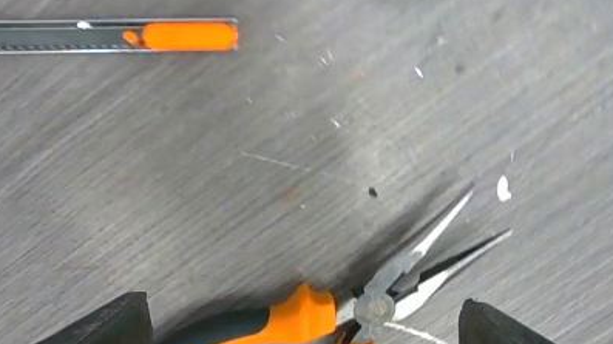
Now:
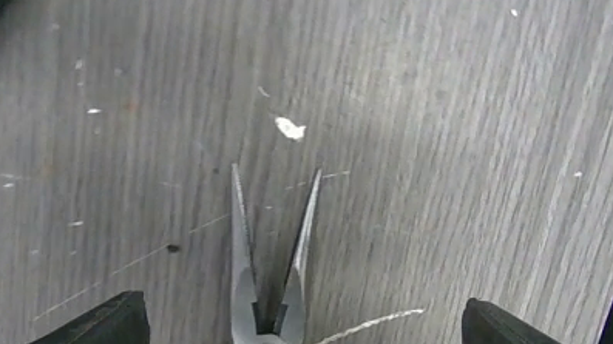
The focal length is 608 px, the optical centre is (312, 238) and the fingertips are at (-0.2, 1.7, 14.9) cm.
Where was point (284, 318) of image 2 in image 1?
[408, 296]
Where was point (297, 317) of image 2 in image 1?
[415, 302]
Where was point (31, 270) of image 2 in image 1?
[275, 123]
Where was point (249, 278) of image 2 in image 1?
[416, 258]
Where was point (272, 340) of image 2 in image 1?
[388, 303]
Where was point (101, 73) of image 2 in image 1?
[445, 56]
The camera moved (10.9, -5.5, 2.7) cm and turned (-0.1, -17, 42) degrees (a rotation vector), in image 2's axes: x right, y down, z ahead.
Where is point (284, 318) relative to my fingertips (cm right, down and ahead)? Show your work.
Same point in image 1: (408, 296)
Lens distortion: small
Corrected for the turn = (408, 296) rotated by (0.1, 17, -42) degrees = (607, 146)
Disparity in x = 607 - 284 = 323 px
Pixels from centre = 607 - 312 = 295 px
Depth = (focal length * move right - pixels from centre * move ahead) / disparity = (608 * 10.9 - 295 * 2.7) / 323 = (6627.2 - 796.5) / 323 = 5830.7 / 323 = 18.1 cm
Right of the camera = (x - centre x) * depth / focal length = (284 - 312) * 18.1 / 608 = -0.8 cm
Down from the camera = (y - centre y) * depth / focal length = (318 - 238) * 18.1 / 608 = 2.4 cm
Offset = (right, down, depth) - fingertips = (-0.8, 2.4, 18.1) - (-0.2, 1.7, 14.9) = (-0.6, 0.7, 3.2) cm
Between the fingers? no
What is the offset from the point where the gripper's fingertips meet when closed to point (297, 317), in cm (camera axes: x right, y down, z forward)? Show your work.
Same point in image 1: (415, 302)
Lens distortion: small
Corrected for the turn = (415, 302) rotated by (0.1, 17, -42) degrees = (618, 145)
Disparity in x = 618 - 297 = 321 px
Pixels from centre = 618 - 312 = 306 px
Depth = (focal length * move right - pixels from centre * move ahead) / disparity = (608 * 10.9 - 306 * 2.7) / 321 = (6627.2 - 826.2) / 321 = 5801 / 321 = 18.1 cm
Right of the camera = (x - centre x) * depth / focal length = (297 - 312) * 18.1 / 608 = -0.4 cm
Down from the camera = (y - centre y) * depth / focal length = (317 - 238) * 18.1 / 608 = 2.4 cm
Offset = (right, down, depth) - fingertips = (-0.4, 2.4, 18.1) - (-0.2, 1.7, 14.9) = (-0.2, 0.7, 3.2) cm
Between the fingers? no
